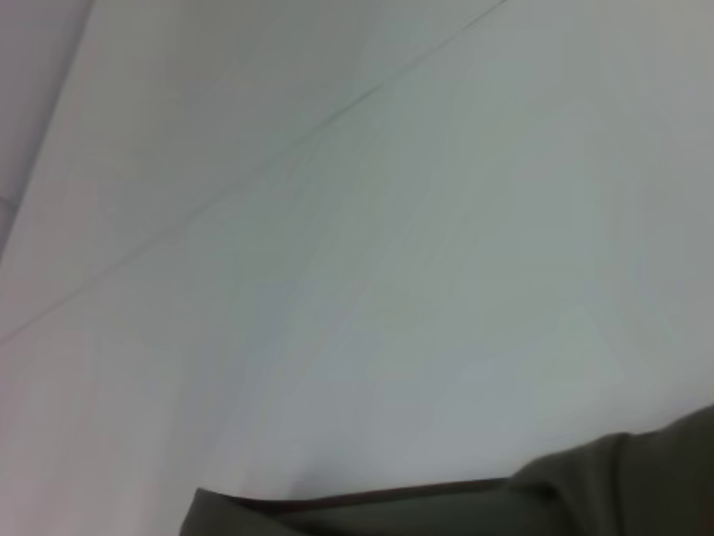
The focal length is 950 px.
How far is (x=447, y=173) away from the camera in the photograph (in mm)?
412

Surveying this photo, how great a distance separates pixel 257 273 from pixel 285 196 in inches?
1.85

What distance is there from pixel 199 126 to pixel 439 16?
0.262m

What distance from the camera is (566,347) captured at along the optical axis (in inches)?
12.22

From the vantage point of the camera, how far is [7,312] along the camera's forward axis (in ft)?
2.885

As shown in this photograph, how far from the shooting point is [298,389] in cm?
43.1

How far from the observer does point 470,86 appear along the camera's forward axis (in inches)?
16.81

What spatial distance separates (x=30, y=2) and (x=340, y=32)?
0.667 metres

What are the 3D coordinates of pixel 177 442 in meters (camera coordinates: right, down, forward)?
(-0.093, 0.091, 0.501)

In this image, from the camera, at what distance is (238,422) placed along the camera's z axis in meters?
0.461

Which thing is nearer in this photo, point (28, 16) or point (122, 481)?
point (122, 481)

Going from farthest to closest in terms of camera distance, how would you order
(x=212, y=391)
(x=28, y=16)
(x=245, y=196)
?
(x=28, y=16) → (x=245, y=196) → (x=212, y=391)

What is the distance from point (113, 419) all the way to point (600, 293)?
364mm

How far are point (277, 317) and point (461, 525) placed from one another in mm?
204

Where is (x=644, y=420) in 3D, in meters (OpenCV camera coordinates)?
(0.083, 0.044, 0.273)

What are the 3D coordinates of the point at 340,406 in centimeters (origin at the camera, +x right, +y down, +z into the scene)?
(-0.7, 5.8, 39.8)

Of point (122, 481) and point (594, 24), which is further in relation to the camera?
point (122, 481)

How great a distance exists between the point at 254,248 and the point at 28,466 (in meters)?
0.257

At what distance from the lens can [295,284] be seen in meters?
0.476

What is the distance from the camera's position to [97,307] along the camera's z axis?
692 mm

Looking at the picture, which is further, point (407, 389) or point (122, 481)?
point (122, 481)

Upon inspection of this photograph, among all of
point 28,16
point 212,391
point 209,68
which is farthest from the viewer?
point 28,16

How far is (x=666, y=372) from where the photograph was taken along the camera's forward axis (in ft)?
0.902
